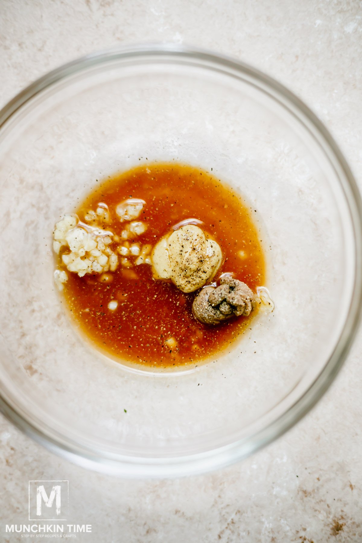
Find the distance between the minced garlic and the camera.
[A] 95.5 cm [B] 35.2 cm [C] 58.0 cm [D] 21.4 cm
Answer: D
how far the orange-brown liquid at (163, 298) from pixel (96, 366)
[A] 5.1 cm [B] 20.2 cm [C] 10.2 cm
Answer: A
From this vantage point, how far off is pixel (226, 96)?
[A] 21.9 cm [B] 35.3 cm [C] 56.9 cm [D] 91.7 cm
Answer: A
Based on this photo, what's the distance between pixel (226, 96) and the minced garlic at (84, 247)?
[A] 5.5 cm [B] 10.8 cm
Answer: B
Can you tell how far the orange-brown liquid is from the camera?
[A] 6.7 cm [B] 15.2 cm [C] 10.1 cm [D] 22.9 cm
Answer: D
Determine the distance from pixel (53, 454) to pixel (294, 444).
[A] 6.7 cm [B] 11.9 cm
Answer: B
